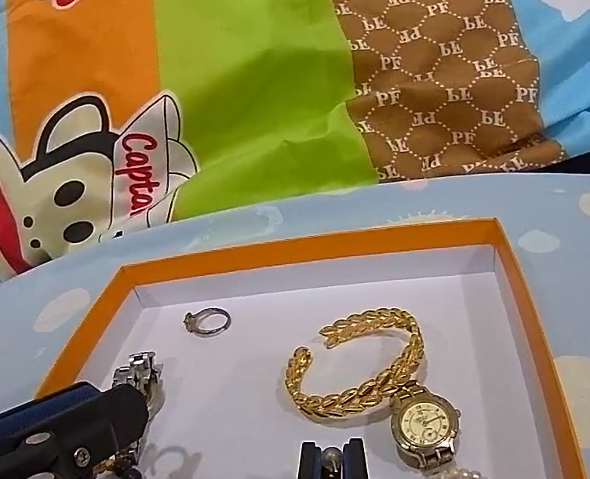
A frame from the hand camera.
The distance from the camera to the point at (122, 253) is 34.3 centimeters.
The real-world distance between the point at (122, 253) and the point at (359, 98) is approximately 20.6 centimeters.
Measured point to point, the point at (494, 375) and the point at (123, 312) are 19.3 centimeters apart.
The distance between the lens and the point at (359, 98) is 35.1 centimeters.
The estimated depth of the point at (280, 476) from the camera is 15.8 centimeters.
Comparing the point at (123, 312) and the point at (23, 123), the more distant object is the point at (23, 123).
